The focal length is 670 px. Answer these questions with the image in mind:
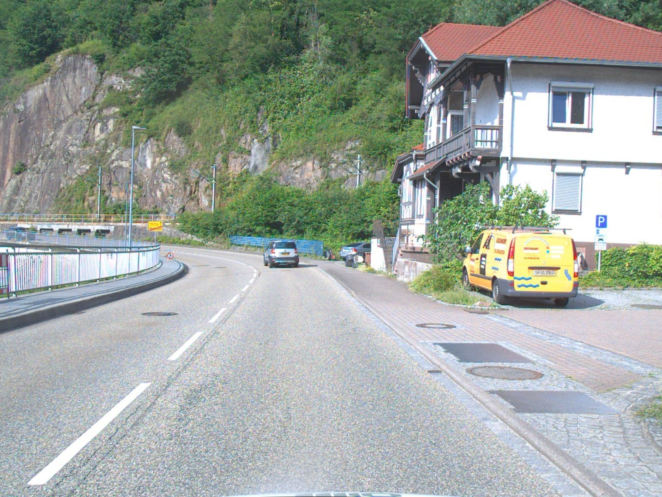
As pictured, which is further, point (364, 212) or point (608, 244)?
point (364, 212)

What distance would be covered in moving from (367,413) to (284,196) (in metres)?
59.7

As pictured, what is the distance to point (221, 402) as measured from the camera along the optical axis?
6.73 meters

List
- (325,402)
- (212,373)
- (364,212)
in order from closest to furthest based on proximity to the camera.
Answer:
1. (325,402)
2. (212,373)
3. (364,212)

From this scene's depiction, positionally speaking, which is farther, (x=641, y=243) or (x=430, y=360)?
(x=641, y=243)

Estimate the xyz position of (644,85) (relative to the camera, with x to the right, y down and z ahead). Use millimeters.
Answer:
(11231, -5573, 24206)

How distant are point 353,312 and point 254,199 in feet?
175

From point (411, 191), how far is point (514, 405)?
25754 millimetres

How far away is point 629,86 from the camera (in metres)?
24.2

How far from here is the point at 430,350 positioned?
9.96 meters

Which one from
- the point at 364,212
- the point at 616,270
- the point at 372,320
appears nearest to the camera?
the point at 372,320

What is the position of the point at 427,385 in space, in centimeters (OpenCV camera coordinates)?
(109, 147, 756)

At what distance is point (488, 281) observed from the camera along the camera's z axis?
18451 millimetres

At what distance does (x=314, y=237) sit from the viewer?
60711 mm

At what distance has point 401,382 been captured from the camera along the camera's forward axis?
25.6 ft

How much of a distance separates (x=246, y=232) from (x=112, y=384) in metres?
60.8

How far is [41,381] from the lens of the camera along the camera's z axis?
298 inches

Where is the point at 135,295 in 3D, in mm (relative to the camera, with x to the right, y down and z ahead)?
(-6112, 1418, 20797)

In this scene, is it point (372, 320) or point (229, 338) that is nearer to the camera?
point (229, 338)

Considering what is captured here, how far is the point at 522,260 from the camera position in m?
16.6

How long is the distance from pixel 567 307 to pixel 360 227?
4081 centimetres

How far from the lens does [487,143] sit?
2575 cm

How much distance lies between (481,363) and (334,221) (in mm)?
51088
